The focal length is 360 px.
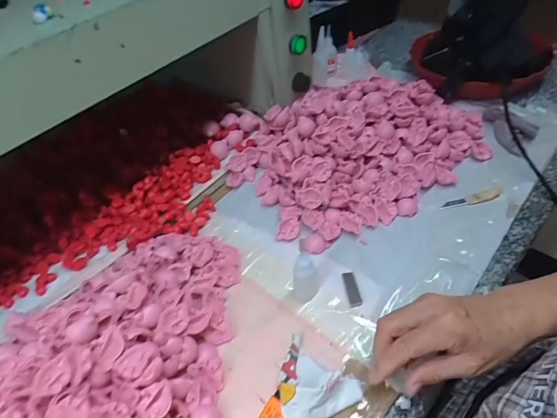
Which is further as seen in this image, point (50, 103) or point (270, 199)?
point (270, 199)

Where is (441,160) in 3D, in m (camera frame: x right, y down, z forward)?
(0.240, -0.072, 0.534)

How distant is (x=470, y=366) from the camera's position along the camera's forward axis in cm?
30.3

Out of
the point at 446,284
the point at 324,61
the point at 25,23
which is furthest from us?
the point at 324,61

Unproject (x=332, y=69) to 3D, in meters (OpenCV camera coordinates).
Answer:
(0.122, -0.313, 0.813)

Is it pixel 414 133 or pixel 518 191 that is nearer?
pixel 518 191

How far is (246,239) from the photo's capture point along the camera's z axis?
50.0 centimetres

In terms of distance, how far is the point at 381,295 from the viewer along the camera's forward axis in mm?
415

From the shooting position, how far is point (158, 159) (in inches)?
22.71

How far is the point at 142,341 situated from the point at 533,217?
19.91 inches

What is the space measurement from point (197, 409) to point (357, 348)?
0.552ft

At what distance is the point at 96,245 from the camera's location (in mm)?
506

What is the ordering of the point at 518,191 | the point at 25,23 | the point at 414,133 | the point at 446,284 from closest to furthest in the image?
the point at 25,23, the point at 446,284, the point at 518,191, the point at 414,133

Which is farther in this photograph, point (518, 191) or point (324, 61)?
point (324, 61)

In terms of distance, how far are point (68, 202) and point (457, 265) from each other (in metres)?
0.54

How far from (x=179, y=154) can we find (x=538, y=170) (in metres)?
0.55

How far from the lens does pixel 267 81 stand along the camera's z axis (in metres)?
0.67

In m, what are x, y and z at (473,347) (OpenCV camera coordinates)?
(0.162, 0.115, 0.302)

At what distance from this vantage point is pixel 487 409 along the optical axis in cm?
28.6

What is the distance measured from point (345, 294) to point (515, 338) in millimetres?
167

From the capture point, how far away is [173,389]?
349mm

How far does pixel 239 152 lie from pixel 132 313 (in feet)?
1.04

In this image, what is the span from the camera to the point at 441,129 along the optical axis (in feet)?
1.86
